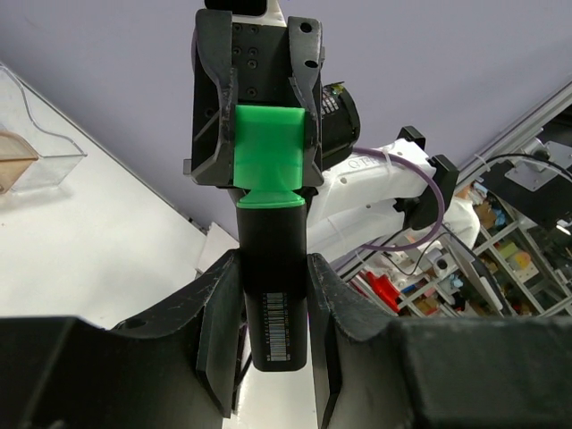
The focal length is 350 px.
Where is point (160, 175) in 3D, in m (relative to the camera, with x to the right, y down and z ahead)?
(-0.266, -0.091, 0.723)

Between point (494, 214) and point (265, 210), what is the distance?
4.340 meters

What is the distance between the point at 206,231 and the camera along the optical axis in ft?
2.499

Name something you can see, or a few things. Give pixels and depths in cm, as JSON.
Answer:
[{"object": "green cap", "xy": [268, 155], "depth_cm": 12.7}]

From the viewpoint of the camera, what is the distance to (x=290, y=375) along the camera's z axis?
2.057 feet

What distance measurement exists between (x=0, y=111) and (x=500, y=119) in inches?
33.78

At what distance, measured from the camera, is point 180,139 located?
694mm

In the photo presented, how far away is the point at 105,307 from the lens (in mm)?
413

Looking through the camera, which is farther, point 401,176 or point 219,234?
point 219,234

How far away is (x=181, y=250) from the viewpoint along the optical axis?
2.021 feet

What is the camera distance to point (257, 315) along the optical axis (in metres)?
0.146

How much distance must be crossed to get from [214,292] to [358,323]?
0.139ft

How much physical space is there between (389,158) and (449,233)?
493 millimetres

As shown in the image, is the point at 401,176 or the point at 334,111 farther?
the point at 401,176

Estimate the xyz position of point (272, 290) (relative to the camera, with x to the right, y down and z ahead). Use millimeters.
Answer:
(-7, 29, 142)

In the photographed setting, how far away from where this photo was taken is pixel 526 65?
66.1cm

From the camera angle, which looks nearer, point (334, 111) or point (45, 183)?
point (334, 111)

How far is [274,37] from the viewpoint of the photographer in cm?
20.4
